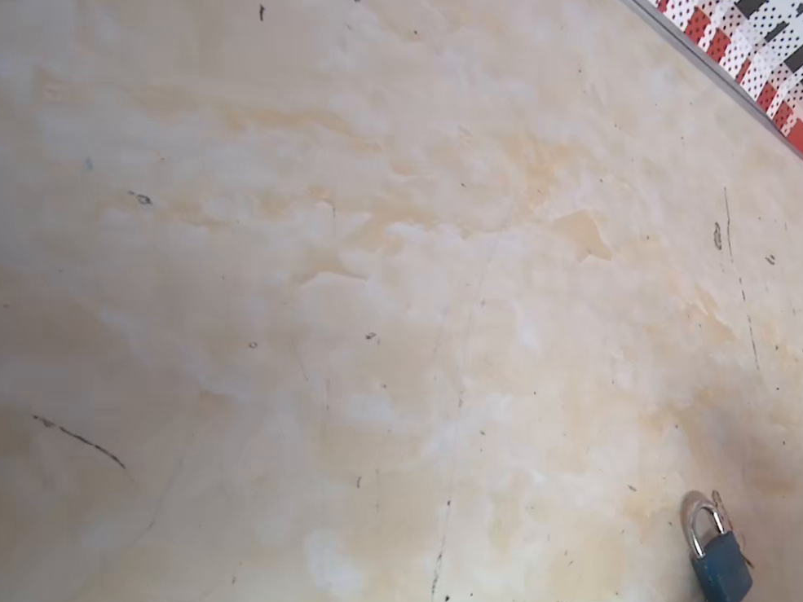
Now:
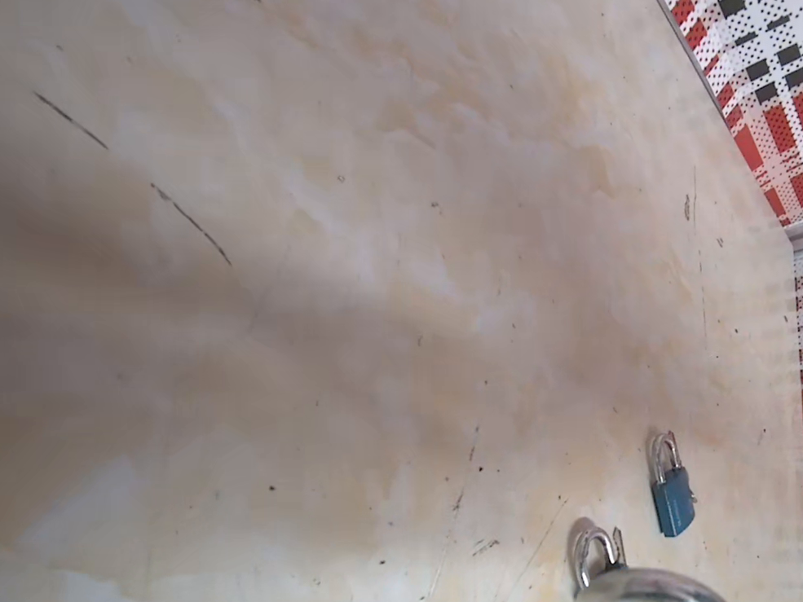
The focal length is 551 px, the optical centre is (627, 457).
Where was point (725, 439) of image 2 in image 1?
[799, 479]
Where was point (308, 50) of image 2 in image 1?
[208, 232]
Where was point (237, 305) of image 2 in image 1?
[135, 505]
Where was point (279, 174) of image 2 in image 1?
[178, 363]
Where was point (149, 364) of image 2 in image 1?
[36, 591]
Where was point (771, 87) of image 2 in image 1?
out of view
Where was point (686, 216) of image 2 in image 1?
[716, 245]
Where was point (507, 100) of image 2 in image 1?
[458, 200]
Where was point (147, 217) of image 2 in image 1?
[30, 449]
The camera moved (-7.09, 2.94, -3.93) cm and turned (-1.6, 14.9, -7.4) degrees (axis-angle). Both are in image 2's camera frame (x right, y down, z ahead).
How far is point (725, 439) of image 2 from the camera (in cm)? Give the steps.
Match in image 1: (799, 479)
Lens distortion: small
Without the rotation = (799, 479) rotated by (1.6, -14.9, 7.4) degrees = (648, 475)
Shift in x = 648 − 725 = -77 px
Pixels from centre = 648 − 627 = 21 px
Depth = (focal length × move right − pixels from centre × move ahead) ÷ shift = (551 × (-7.09) − 21 × (-3.93)) ÷ (-77) = (-3906.59 − (-82.53)) ÷ (-77) = -3824.06 ÷ (-77) = 49.7 cm
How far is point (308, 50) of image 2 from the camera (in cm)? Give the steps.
Match in image 1: (208, 232)
Lens distortion: small, but non-square pixels can throw off triangulation
Depth by eye ≈ 18.6 cm
